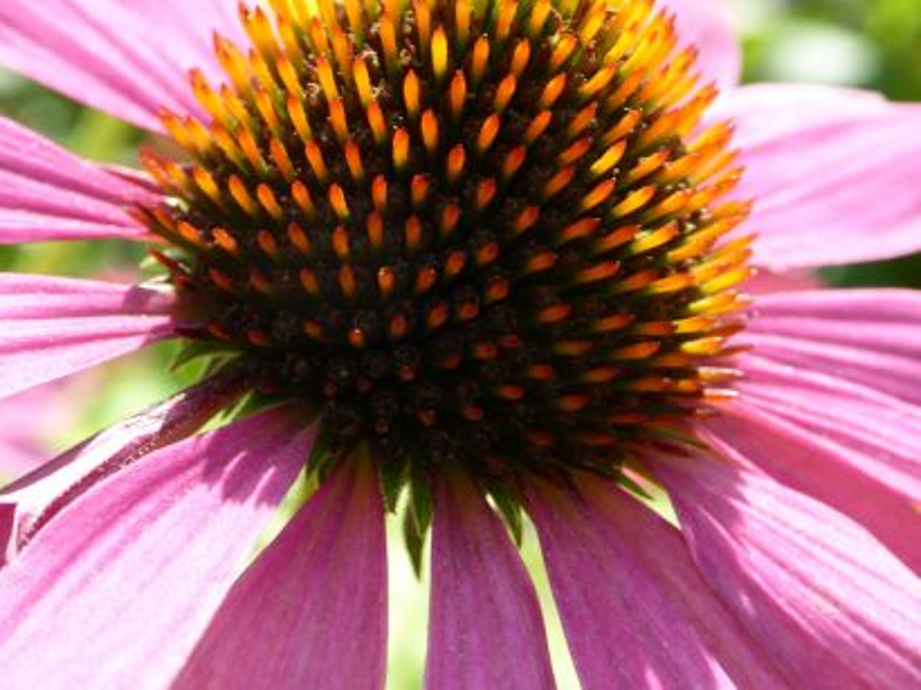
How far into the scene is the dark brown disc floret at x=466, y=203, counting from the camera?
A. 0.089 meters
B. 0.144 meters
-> B
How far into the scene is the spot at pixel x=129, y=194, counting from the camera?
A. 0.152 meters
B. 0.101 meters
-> A
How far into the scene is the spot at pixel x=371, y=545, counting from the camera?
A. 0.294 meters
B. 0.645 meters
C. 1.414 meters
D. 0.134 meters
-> D
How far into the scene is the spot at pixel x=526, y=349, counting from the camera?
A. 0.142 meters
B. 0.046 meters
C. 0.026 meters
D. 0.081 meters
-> A
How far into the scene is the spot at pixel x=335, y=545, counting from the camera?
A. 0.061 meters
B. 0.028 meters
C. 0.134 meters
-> C
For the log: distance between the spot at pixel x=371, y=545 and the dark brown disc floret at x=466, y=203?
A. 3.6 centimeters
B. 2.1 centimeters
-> B
